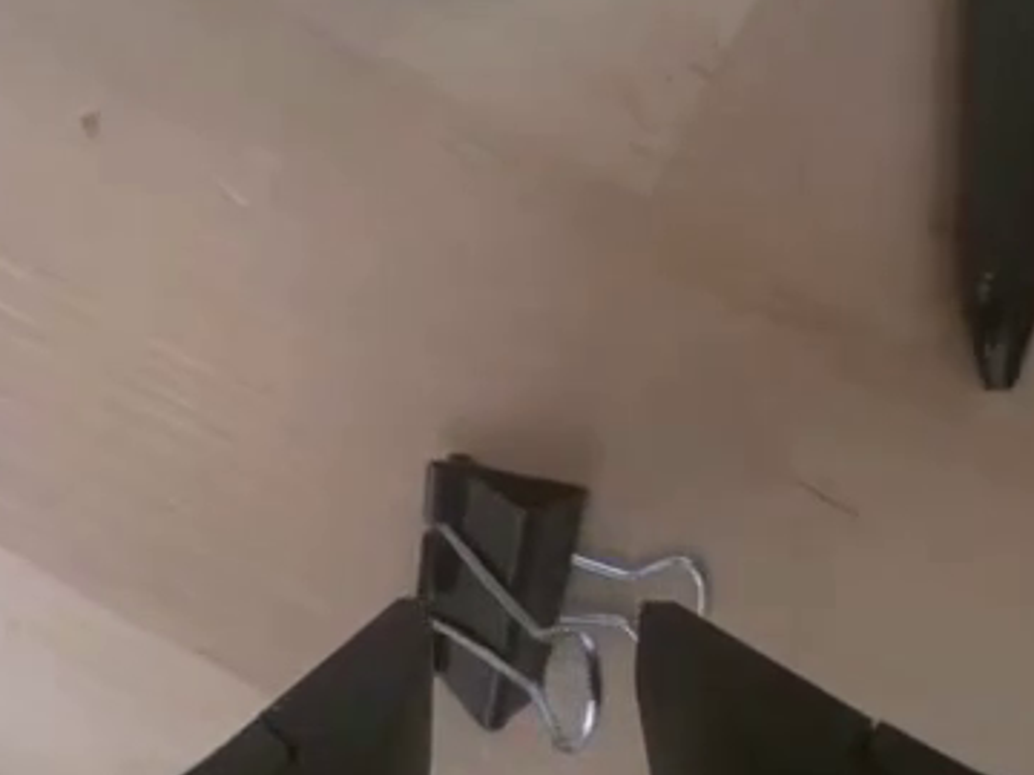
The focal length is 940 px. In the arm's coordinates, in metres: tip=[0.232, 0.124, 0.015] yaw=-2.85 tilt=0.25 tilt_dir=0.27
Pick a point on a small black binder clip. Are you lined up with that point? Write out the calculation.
Small black binder clip: at (498, 624)
Going straight down, the gripper lands at: (578, 569)
Offset right in the picture ≈ -0.010 m
Offset up in the picture ≈ -0.006 m
Picture right, in the arm's axes = (cos(yaw), sin(yaw)) = (cos(-2.85), sin(-2.85)) = (-0.958, -0.287)
Picture up, in the arm's axes = (-sin(yaw), cos(yaw)) = (0.287, -0.958)
Move = offset right × picture right + offset up × picture up = -0.010 × (-0.958, -0.287) + (-0.006) × (0.287, -0.958) = (0.008, 0.009) m
Target = tip + move = (0.232, 0.124) + (0.008, 0.009) = (0.240, 0.133) m
Length of the move = √(0.008² + 0.009²) = 0.012 m
Lined up (within 0.02 m)? 0.012 < 0.02, so yes
